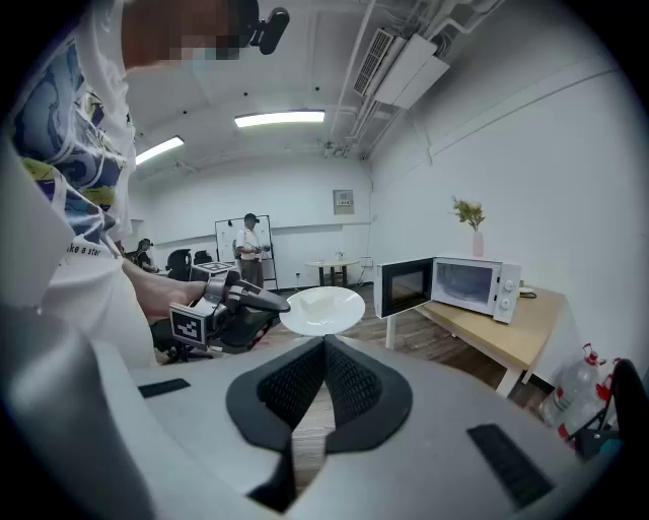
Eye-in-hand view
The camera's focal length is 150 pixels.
Find the depth of the spot at <188, 267>. Roughly is fine.
=> 1.1 m
Point to a plate. Don't guess: give "N/A" if it isn't shown.
=> <322, 309>
So how far away from us is the white microwave in this picture? Roughly is fine. Don't guess: give "N/A" if it isn't shown.
=> 0.7 m
Given 0.035 m, is the spot at <337, 389> nearer the camera than that?
=> No
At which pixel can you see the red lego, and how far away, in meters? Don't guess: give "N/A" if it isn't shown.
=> N/A
